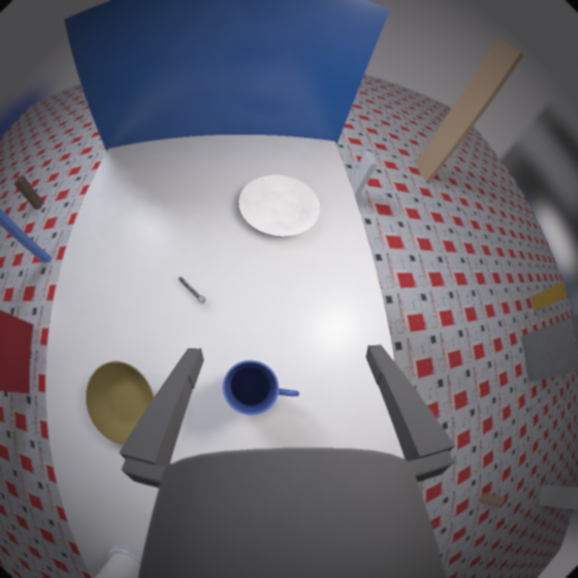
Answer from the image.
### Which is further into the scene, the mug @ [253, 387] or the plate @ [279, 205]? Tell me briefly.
The farther one is the plate.

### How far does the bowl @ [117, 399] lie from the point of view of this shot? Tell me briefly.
Estimated at 33.7 cm.

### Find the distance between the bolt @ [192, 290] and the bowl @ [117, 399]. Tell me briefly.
Estimated: 25.1 cm.

